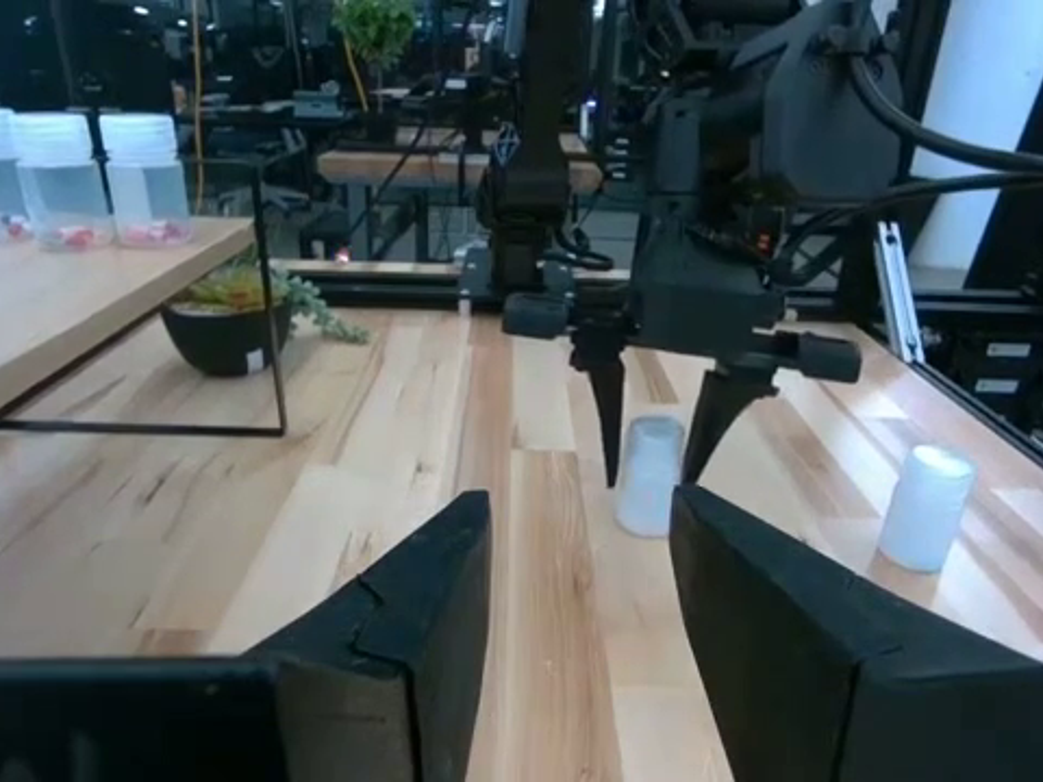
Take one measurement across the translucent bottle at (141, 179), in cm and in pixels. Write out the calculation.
Physical span ≈ 3.8 cm
Edge pixels: (109, 185), (182, 173)
Span in the image = √((182 − 109)² + (185 − 173)²) = 74 px
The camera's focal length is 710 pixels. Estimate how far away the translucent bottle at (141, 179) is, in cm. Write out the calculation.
Depth = focal length × physical span ÷ span in the image = 710 × 3.8 ÷ 74 = 36.5 cm
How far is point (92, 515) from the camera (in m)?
0.40
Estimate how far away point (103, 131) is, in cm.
35.1
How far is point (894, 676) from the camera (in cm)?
5.4
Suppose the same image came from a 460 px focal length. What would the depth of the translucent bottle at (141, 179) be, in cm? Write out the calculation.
Depth = focal length × physical span ÷ span in the image = 460 × 3.8 ÷ 74 = 23.6 cm
